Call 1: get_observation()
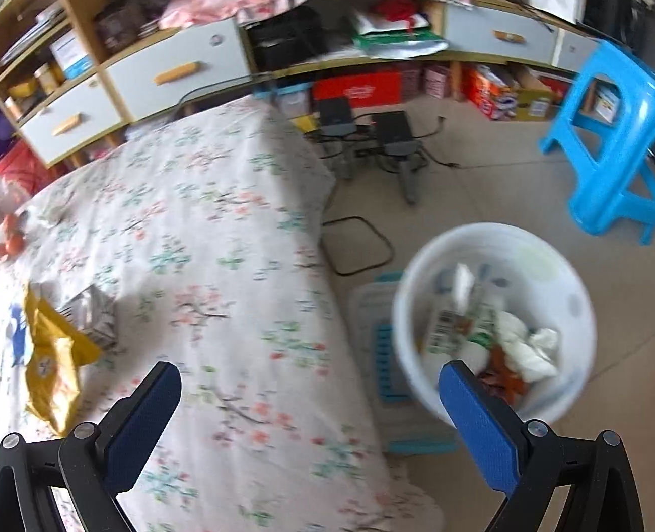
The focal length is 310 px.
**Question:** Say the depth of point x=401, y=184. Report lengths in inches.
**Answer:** 26.9 in

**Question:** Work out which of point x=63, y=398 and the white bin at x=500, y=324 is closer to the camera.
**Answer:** Point x=63, y=398

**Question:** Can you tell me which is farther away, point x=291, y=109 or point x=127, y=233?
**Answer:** Point x=291, y=109

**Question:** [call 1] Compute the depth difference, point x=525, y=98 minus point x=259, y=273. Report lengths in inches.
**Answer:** 20.7 in

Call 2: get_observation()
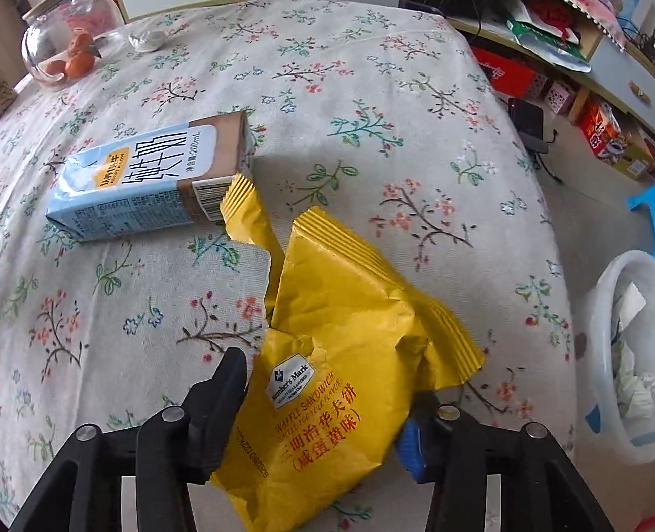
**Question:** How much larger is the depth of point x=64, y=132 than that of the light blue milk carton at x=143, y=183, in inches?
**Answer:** 2.5 in

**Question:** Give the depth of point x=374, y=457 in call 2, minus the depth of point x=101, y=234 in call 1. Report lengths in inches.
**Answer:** -8.8 in

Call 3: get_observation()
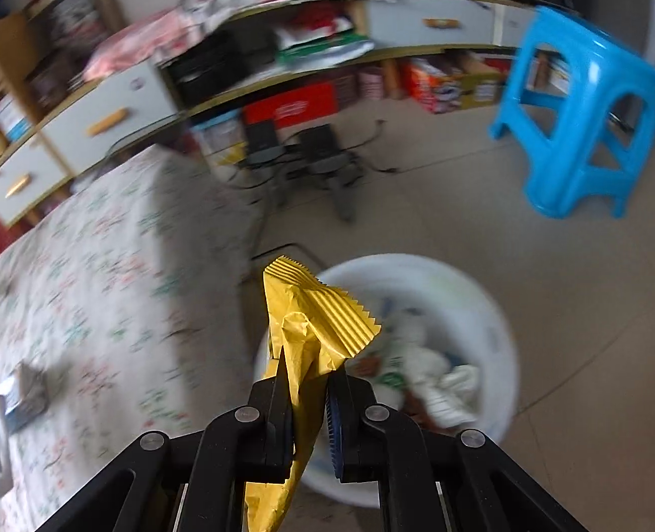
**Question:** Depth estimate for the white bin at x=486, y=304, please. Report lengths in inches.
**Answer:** 8.3 in

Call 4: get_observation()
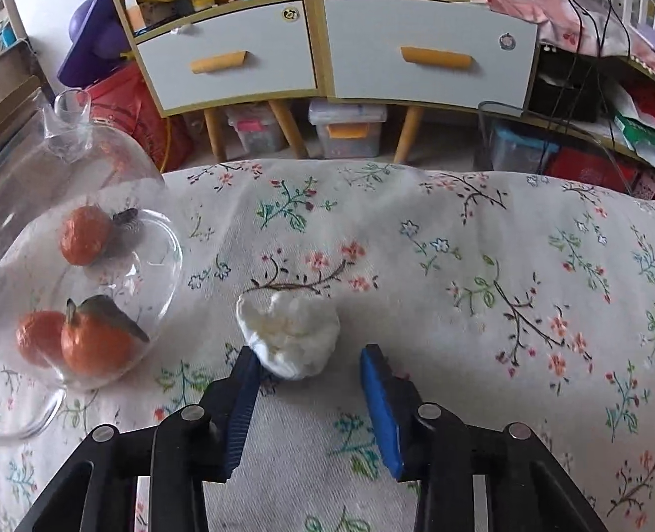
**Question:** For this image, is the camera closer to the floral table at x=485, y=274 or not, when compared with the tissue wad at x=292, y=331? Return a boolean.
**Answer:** False

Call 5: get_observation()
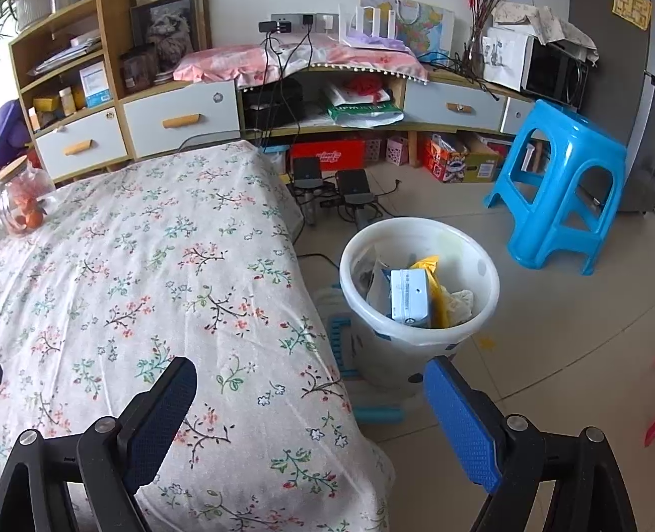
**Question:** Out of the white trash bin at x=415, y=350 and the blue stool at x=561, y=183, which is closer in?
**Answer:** The white trash bin

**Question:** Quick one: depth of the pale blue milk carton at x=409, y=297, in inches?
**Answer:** 11.3 in

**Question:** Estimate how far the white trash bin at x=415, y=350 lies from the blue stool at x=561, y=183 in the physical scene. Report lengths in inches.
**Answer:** 28.4 in

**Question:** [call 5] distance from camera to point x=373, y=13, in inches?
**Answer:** 34.7 in

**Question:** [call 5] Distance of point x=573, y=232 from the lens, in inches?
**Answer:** 28.1 in

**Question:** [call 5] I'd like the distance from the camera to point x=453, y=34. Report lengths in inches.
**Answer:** 39.5 in

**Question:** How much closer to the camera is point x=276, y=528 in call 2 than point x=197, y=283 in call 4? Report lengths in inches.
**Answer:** 2.4 in

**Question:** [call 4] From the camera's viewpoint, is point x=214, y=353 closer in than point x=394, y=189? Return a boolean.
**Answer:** True

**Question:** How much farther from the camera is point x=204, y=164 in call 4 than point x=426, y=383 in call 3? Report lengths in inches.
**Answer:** 21.8 in

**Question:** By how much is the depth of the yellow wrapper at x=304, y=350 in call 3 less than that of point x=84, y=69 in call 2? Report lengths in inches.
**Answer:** 5.2 in

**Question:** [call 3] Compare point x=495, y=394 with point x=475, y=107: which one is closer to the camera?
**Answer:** Point x=495, y=394

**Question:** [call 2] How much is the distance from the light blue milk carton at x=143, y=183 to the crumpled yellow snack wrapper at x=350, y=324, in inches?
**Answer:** 4.4 in

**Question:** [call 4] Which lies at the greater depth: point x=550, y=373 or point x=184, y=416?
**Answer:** Point x=550, y=373

